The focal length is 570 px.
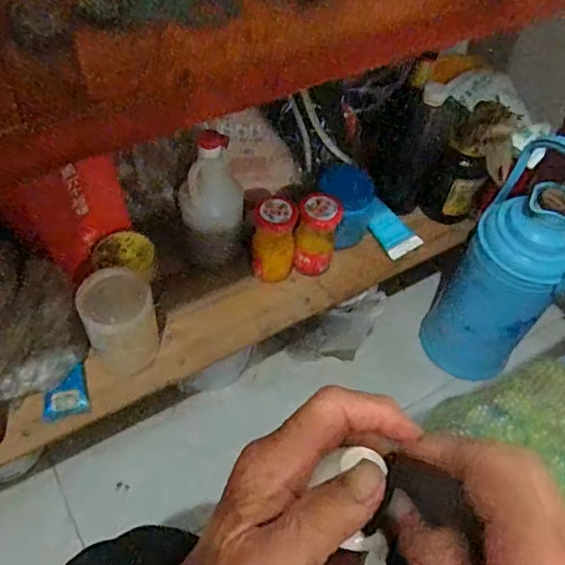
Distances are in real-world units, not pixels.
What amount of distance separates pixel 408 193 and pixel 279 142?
221 mm

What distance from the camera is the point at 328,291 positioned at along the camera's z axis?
841mm

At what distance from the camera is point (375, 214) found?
0.889 meters

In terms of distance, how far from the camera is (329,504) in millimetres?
240

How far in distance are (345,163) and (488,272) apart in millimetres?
277

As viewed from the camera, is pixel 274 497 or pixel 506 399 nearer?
pixel 274 497

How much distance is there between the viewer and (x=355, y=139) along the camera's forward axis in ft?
2.921

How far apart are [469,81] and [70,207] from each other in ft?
2.100

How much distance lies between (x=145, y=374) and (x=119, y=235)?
189 mm

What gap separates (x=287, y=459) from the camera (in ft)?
0.863

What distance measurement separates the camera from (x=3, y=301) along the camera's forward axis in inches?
26.74

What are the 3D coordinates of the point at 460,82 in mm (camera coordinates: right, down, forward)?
(284, -319, 905)

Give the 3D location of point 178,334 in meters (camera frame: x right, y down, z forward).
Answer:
(-0.141, 0.071, 0.769)

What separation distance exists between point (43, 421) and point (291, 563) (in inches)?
22.03

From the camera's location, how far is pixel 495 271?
0.830 metres

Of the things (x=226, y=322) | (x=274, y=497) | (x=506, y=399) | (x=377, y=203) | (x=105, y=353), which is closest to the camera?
(x=274, y=497)

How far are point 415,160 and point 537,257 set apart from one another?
230 mm

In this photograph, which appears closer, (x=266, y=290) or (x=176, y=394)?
(x=266, y=290)

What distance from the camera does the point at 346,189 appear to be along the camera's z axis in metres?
0.881

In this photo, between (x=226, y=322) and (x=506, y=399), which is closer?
(x=506, y=399)

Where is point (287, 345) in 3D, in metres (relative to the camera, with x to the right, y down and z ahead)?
(0.009, 0.111, 1.000)

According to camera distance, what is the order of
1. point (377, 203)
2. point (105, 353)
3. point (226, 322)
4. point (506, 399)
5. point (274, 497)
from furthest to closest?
point (377, 203) → point (226, 322) → point (105, 353) → point (506, 399) → point (274, 497)

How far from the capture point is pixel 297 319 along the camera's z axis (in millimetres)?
819
